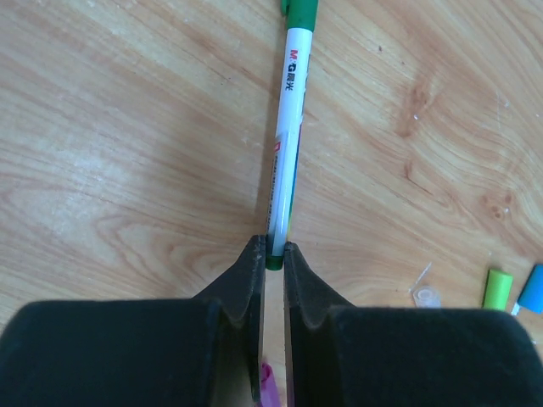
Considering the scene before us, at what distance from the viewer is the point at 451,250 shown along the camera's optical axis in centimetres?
19.5

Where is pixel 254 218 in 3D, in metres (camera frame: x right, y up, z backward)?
(-0.010, -0.005, -0.152)

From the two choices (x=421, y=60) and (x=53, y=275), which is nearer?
(x=53, y=275)

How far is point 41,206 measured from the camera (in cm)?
12.5

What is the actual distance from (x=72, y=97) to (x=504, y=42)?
0.203 metres

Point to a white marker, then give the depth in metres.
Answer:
[288, 136], 0.133 metres

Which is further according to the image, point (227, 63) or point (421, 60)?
point (421, 60)

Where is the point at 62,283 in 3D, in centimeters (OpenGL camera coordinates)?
(-8.8, -3.2, -13.5)

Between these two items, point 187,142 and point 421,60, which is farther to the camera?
point 421,60

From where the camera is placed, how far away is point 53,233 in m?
0.129

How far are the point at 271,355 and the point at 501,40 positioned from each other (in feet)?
0.666

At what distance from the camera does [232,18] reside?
12.8cm

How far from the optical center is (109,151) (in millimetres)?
128

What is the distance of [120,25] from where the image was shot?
11.8 cm

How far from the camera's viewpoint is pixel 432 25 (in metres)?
0.154

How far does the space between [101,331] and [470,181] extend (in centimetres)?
20.1

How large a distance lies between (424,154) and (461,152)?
0.079 ft

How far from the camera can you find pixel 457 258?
19.8cm
